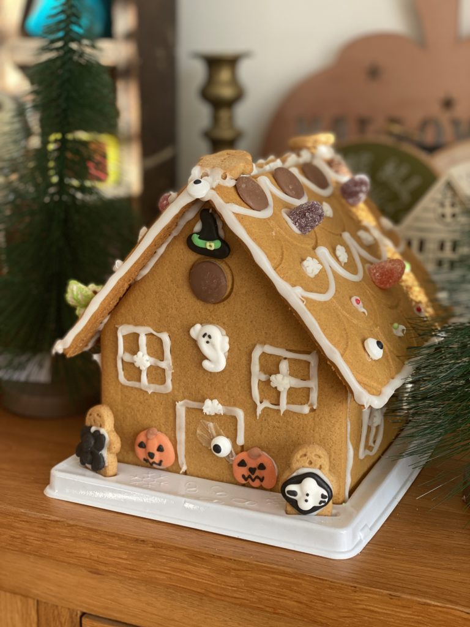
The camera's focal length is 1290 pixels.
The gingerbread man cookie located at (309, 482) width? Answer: About 3.0cm.
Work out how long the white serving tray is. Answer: 19.8cm end to end.
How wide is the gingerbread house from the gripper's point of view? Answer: The gingerbread house: about 17.2cm.
